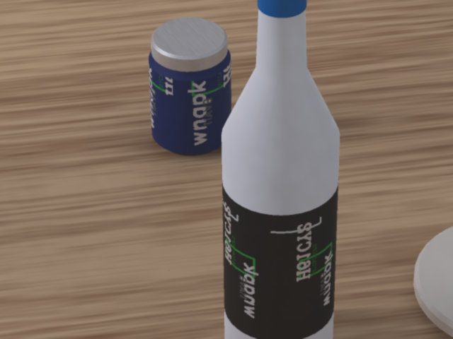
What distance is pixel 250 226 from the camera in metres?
1.136

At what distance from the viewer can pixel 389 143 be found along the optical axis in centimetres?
143.6

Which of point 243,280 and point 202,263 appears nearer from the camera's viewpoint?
point 243,280

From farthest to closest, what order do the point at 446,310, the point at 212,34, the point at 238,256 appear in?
1. the point at 212,34
2. the point at 446,310
3. the point at 238,256

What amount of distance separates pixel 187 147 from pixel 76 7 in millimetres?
258

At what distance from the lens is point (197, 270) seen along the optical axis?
4.306 ft

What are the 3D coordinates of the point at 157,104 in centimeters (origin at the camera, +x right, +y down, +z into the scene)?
(-5.5, -5.2, 140.4)

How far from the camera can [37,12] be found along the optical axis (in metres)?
1.602

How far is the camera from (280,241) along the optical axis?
1137 mm

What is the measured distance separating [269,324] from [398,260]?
0.174 m

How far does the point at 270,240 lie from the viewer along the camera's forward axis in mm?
1137

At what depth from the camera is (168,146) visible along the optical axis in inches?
55.90

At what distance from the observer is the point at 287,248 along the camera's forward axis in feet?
3.743

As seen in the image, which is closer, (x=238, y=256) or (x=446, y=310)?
(x=238, y=256)

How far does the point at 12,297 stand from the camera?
129.0cm

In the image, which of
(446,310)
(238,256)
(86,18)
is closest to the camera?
(238,256)

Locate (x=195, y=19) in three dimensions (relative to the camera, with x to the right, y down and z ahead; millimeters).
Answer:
(-25, -120, 1408)

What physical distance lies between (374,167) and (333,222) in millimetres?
263

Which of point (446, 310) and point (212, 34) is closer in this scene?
point (446, 310)

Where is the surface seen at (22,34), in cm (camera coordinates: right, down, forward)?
(-18.2, -12.1, 157.3)

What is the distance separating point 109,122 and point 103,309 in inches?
9.18

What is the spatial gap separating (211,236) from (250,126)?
10.02 inches

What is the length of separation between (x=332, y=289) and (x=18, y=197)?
1.014ft
